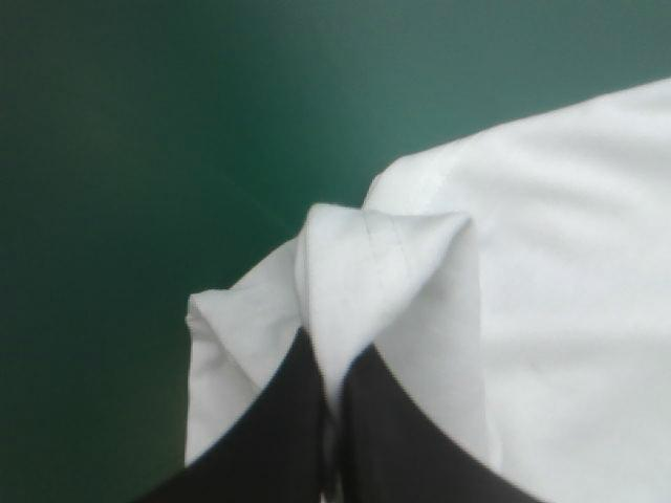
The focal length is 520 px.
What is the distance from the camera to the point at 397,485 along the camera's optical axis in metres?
0.061

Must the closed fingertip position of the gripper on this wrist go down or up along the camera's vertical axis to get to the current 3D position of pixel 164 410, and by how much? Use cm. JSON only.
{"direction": "down", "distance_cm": 4.4}

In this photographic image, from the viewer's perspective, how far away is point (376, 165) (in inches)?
8.36

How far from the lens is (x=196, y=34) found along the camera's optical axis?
228 millimetres

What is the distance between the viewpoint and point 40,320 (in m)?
0.225

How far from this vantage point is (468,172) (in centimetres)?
19.8

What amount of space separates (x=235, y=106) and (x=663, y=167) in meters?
0.167

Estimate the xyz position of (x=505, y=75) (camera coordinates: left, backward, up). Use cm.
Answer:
(-7.0, -20.9, 6.0)

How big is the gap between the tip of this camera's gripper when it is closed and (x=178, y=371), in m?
0.118

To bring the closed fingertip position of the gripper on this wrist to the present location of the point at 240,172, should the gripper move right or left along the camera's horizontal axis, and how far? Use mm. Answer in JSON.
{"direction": "left", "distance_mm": 40}

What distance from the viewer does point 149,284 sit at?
22.1 centimetres

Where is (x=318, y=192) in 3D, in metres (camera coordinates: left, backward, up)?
(0.005, -0.215, 0.014)

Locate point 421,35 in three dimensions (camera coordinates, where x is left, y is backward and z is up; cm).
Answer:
(-3.7, -21.5, 7.9)

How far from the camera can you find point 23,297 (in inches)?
8.96

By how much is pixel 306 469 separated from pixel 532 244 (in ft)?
0.496

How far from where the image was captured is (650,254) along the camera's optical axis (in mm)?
187

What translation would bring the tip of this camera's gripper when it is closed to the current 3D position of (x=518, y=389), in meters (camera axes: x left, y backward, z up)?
(-0.065, -0.065, -0.027)

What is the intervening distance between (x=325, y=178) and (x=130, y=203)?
0.085 m

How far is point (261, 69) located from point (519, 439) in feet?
0.575

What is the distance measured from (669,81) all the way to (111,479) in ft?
0.876

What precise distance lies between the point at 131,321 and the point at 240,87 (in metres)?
0.110

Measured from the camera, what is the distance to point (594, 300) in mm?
186
